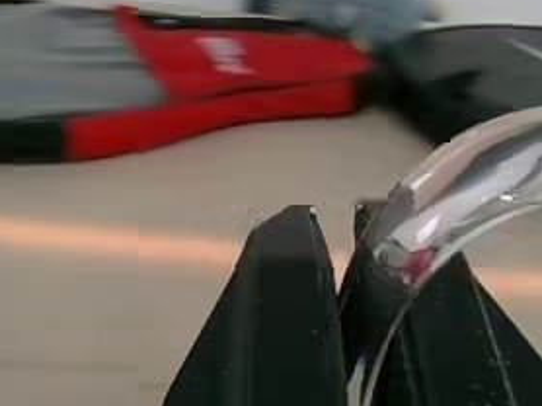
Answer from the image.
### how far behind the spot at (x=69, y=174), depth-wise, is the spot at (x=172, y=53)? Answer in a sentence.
The additional distance from the camera to the spot at (x=172, y=53), beyond the spot at (x=69, y=174), is 3.3 inches.

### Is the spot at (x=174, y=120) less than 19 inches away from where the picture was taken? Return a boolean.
True

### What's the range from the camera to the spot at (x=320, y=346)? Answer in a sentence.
The camera sees the spot at (x=320, y=346) at a depth of 2.6 inches.

